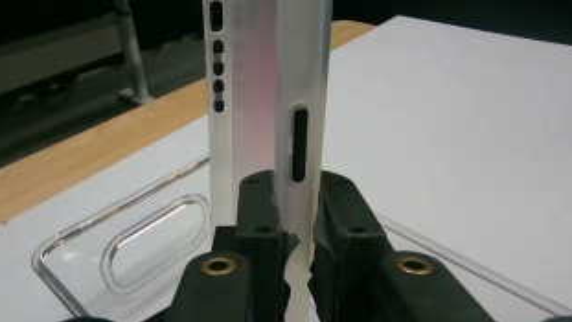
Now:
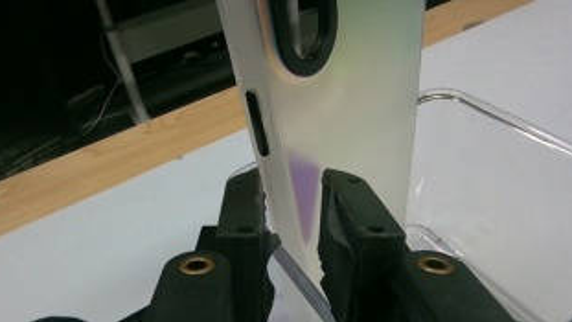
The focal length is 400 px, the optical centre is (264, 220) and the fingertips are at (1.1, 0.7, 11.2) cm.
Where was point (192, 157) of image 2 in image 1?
[19, 221]
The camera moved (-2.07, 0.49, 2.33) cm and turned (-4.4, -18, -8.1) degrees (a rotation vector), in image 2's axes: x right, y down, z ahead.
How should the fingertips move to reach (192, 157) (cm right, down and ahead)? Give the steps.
In image 1: (19, 221)
Lens distortion: small, but the parallax is too slight for a reliable depth
Depth by eye ≈ 26.9 cm
Right of the camera = (x − centre x) × depth ÷ focal length = (192 − 264) × 26.9 ÷ 400 = -4.8 cm
Down from the camera = (y − centre y) × depth ÷ focal length = (157 − 220) × 26.9 ÷ 400 = -4.2 cm
From the fingertips = (right, down, depth) − fingertips = (-4.8, -4.2, 26.9) − (1.1, 0.7, 11.2) = (-5.9, -4.9, 15.7) cm
Between the fingers? no
